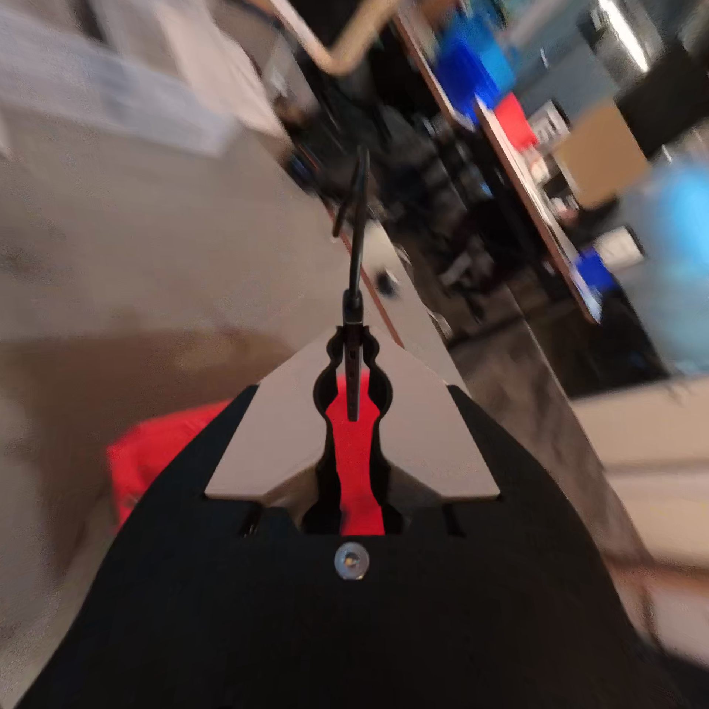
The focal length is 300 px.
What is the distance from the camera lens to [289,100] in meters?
0.656

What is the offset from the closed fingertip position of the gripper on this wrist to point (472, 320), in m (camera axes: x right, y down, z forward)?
(1.048, -0.288, 2.496)

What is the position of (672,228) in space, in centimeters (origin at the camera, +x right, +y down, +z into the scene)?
(286.8, -113.9, 267.9)

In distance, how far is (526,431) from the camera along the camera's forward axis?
258.2cm

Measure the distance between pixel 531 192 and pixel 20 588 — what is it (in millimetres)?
1923

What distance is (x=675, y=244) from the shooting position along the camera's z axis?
8.854 feet

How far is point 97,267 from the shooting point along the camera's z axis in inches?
12.54

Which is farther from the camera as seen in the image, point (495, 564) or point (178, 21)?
point (178, 21)

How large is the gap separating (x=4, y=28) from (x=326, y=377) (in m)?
0.451

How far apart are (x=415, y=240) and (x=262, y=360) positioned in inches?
91.63

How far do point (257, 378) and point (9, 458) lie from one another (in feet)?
0.722

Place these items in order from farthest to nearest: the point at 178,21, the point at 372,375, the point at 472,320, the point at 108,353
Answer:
the point at 472,320 → the point at 178,21 → the point at 108,353 → the point at 372,375

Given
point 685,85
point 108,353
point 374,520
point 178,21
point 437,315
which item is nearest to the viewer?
point 108,353

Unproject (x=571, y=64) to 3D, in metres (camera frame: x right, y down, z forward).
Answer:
(1.994, -2.675, 2.739)

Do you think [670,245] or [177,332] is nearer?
[177,332]

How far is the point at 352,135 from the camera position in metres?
0.687

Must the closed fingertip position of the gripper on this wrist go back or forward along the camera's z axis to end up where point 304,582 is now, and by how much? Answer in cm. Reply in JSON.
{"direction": "back", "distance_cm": 10.6}

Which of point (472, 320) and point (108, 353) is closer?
point (108, 353)

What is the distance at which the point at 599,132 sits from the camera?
121.1 cm

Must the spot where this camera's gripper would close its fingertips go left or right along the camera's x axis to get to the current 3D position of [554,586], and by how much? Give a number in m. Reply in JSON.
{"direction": "right", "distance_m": 0.034}

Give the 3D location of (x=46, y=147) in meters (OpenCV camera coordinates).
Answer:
(-0.339, -0.227, 0.327)

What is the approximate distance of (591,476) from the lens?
324.6 centimetres

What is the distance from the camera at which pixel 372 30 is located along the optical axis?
0.472 m

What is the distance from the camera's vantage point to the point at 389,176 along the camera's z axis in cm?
213.5

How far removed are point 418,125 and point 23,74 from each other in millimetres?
2684

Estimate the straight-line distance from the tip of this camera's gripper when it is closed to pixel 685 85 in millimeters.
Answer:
1610

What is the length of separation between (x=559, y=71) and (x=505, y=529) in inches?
168.82
